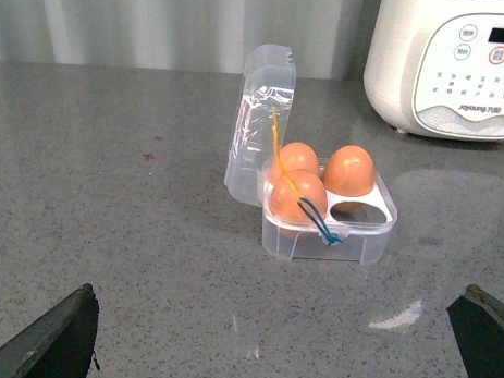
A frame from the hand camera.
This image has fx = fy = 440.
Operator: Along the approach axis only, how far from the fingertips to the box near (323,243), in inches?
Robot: Roughly 7 in
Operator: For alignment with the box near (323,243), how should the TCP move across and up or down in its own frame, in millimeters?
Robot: 55 mm to the right and 109 mm down
